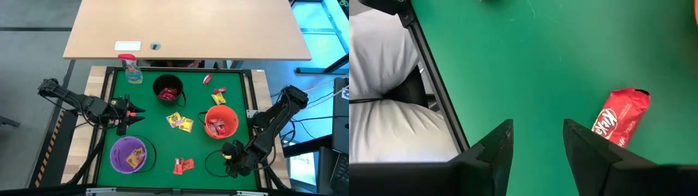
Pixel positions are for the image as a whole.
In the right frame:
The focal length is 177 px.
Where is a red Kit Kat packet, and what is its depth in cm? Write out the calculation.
Pixel: (620, 117)
Edge pixels: (605, 103), (639, 122)
Apparent size = sqrt((639 - 605)**2 + (122 - 103)**2) = 39 px
Actual size ~ 3.3 cm
Depth = focal length * actual size / apparent size = 177 * 3.3 / 39 = 15.0 cm
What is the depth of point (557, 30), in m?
0.189
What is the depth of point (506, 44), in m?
0.210
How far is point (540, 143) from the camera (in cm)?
20.3
